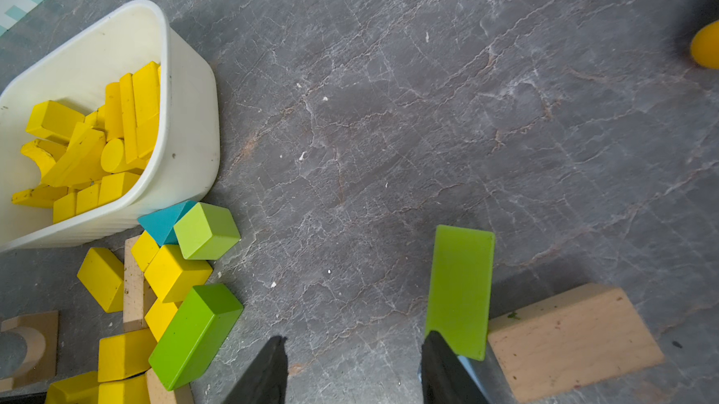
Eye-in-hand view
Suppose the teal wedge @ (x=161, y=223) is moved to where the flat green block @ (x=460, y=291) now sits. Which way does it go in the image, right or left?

right

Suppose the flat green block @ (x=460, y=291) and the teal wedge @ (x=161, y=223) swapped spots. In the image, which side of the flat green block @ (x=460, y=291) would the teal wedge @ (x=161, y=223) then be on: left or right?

right

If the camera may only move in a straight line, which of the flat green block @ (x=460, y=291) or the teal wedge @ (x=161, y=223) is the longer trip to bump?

the teal wedge

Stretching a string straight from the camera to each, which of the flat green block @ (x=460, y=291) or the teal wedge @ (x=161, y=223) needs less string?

the flat green block

